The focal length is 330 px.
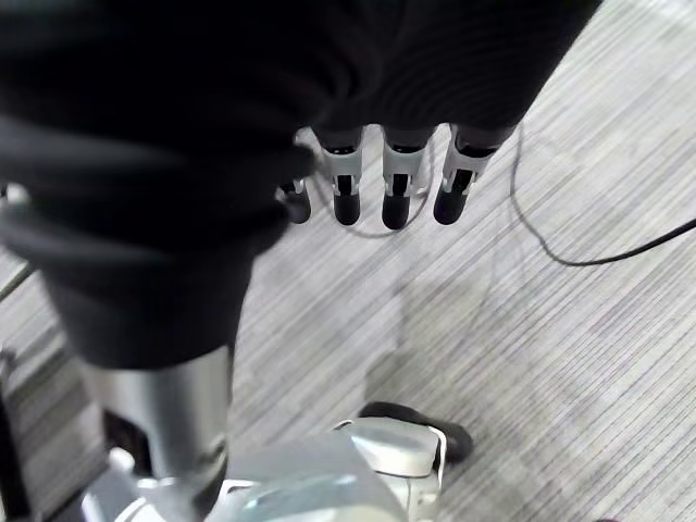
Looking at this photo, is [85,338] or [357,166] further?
[357,166]

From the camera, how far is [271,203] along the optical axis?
0.201 feet

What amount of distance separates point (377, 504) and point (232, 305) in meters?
0.15

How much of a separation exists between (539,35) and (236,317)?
0.08 meters

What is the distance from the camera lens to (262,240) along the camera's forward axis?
0.204 ft

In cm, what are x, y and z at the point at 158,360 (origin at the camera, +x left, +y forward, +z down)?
(3.4, 6.2, 1.6)

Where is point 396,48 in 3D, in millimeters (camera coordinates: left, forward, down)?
(-11, 64, -44)

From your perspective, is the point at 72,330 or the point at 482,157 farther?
the point at 482,157

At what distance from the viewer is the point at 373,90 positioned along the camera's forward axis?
74mm

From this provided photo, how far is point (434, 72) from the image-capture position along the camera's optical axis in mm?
73

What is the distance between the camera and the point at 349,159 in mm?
147

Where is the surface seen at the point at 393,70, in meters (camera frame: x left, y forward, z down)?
(-0.011, 0.070, -0.043)

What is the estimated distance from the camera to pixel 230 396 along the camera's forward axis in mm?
78

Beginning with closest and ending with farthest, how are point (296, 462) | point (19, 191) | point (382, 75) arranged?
point (19, 191) < point (382, 75) < point (296, 462)

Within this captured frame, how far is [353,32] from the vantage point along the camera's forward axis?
52mm

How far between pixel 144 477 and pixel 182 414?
17mm

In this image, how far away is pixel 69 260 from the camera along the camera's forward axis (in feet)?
0.17

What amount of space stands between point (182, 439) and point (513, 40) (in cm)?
10.7

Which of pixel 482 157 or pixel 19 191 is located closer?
pixel 19 191

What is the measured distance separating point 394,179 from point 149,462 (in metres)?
0.14

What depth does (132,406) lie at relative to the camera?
0.06 m

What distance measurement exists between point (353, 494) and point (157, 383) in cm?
13.7

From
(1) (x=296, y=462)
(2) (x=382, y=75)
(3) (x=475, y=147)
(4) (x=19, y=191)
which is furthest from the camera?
(1) (x=296, y=462)
